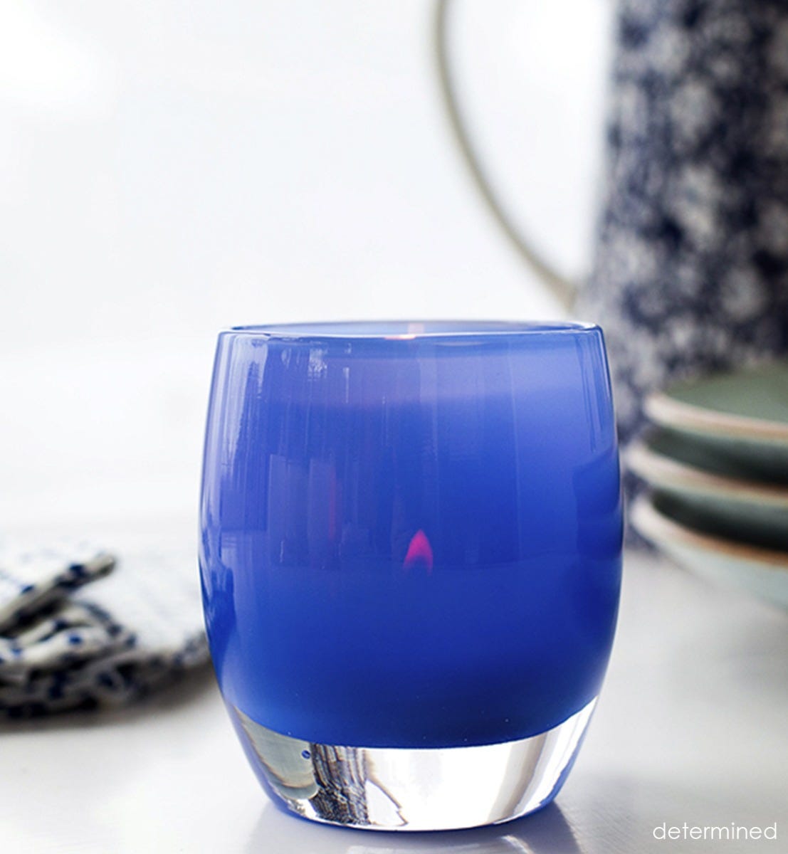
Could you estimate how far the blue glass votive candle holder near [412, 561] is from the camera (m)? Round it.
0.29 metres or so.
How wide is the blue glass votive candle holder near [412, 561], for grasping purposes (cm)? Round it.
Maybe 7 centimetres.
